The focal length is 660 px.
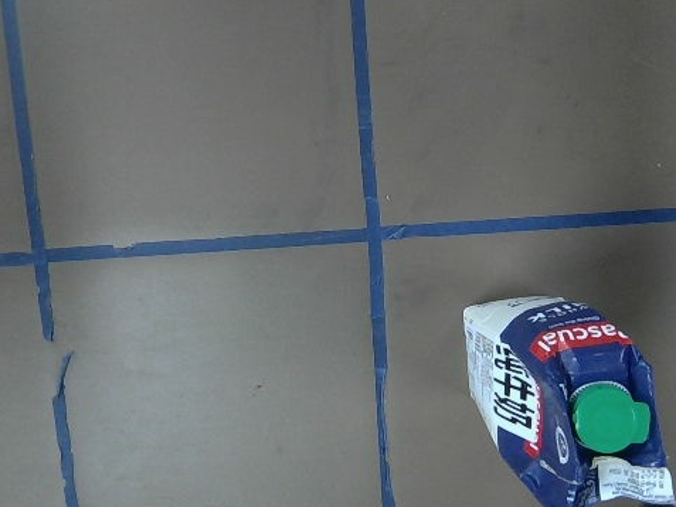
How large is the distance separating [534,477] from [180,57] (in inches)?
14.24

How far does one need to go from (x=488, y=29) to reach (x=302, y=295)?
0.232 metres

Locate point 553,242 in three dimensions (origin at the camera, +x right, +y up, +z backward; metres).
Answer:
(0.159, 0.008, -0.473)

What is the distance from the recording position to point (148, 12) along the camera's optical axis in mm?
474

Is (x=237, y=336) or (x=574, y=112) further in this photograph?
(x=237, y=336)

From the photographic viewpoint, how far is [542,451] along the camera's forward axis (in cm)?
33.1

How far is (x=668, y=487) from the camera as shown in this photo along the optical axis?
0.284 meters

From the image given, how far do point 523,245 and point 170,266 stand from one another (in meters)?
0.260

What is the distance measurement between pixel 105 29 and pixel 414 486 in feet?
1.324

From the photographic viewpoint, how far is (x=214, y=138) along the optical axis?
480mm

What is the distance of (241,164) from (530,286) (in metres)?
0.230

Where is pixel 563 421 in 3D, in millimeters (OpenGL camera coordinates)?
(107, -80, -300)

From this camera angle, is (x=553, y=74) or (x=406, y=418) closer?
(x=553, y=74)

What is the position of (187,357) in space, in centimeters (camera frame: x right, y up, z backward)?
(-11.2, -7.8, -49.9)

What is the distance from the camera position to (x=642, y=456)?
29.2 centimetres

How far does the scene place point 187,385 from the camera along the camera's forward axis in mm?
501

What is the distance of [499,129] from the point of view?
0.467m

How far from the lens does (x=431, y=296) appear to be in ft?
1.585

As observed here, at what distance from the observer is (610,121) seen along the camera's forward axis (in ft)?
1.514

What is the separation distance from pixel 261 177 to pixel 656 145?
28.7 cm

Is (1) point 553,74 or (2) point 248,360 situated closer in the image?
(1) point 553,74
